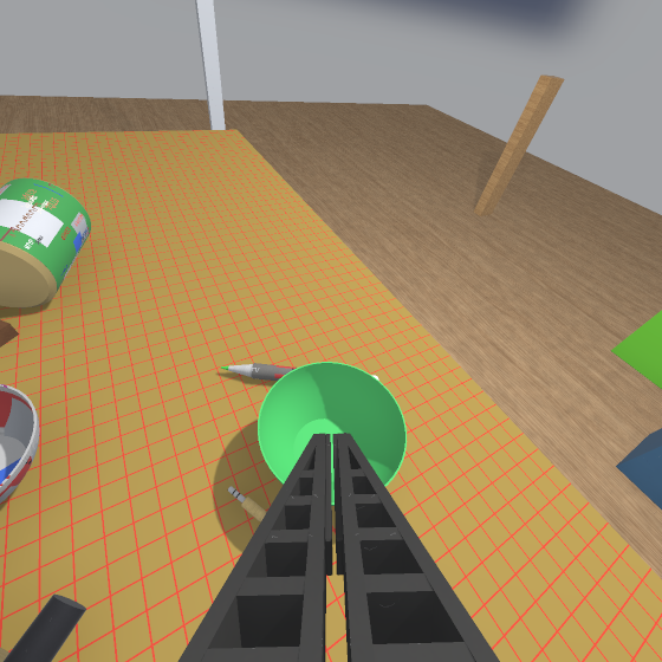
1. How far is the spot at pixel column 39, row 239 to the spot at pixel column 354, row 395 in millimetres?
approx. 296 millimetres
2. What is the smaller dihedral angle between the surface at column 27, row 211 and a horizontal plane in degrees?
approx. 28 deg
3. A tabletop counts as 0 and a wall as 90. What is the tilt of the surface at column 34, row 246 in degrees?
approx. 55 deg
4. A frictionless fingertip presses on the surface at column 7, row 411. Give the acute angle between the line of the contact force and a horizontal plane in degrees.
approx. 31 deg
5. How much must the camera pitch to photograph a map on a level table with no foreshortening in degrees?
approx. 43 deg
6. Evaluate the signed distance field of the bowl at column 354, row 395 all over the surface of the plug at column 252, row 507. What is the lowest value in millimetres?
approx. 25 millimetres
